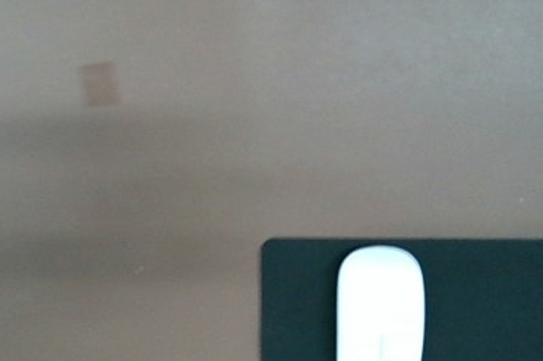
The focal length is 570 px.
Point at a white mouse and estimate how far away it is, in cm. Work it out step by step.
Position in the image: (382, 297)
Endpoints: (336, 321), (423, 323)
Size in pixels = √((423 - 336)² + (323 - 321)²) = 87 px
Physical size ≈ 6.0 cm
Distance from the camera = focal length × physical size / size in pixels = 570 × 6.0 / 87 = 39.3 cm
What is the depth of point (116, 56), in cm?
39.2
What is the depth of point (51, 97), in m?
0.402
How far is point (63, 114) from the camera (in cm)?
40.4
